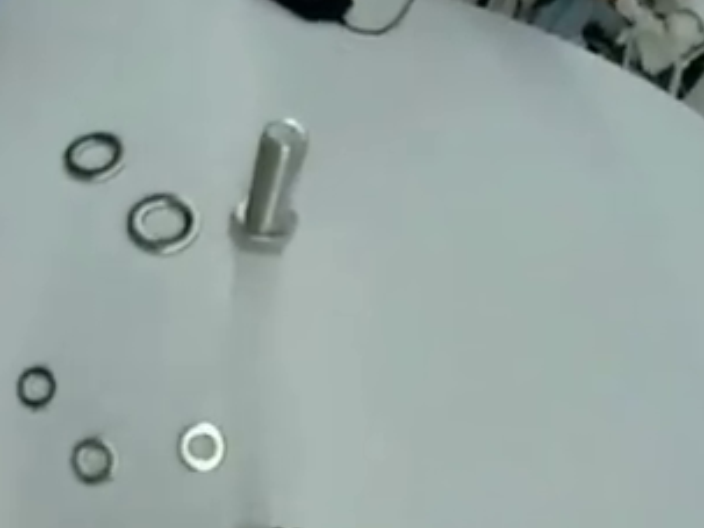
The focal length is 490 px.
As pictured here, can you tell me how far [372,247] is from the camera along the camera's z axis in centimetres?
26.1

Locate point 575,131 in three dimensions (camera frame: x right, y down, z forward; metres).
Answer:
(0.207, -0.125, 0.410)

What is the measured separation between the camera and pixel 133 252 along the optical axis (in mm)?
218

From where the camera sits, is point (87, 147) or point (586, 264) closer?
point (87, 147)

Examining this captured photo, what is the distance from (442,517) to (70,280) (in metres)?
0.202

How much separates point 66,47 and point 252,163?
0.583 ft

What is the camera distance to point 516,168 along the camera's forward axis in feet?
1.123

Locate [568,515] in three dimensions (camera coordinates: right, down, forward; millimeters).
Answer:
(118, 122, 214)

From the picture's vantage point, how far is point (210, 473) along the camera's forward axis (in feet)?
0.580

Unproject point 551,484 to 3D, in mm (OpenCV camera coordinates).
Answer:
(107, 107, 220)

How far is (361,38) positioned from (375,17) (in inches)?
1.97

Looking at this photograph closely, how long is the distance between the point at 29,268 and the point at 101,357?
0.061 metres

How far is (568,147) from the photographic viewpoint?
0.388 m

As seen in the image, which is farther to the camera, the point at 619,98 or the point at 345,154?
the point at 619,98

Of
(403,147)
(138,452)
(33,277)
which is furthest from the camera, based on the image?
(403,147)

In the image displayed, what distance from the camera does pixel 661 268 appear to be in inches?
13.78

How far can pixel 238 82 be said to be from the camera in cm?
30.5

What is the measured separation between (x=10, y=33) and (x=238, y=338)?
12.20 inches

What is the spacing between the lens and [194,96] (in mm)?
287

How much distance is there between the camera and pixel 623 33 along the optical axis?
1.526 metres

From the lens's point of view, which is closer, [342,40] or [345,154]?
[345,154]

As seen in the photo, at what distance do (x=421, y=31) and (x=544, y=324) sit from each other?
28.9cm

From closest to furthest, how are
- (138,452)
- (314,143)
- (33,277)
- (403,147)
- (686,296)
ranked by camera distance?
(138,452), (33,277), (314,143), (403,147), (686,296)
